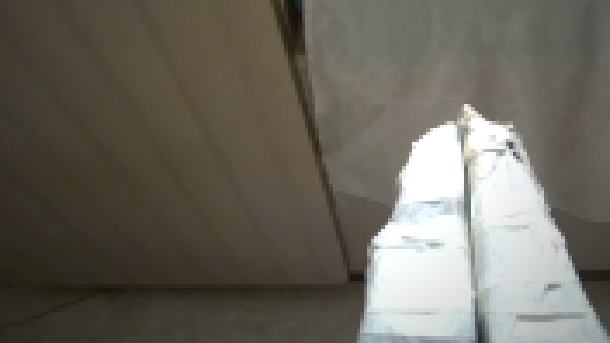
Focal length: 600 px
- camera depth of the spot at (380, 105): 41.0 centimetres
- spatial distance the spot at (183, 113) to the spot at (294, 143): 8.0 centimetres
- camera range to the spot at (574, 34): 33.9 centimetres
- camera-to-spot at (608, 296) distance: 65.5 centimetres
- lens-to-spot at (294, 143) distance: 45.4 centimetres
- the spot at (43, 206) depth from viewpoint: 58.3 centimetres
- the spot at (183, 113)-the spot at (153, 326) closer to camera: the spot at (183, 113)
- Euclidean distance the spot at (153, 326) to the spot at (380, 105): 47.2 centimetres
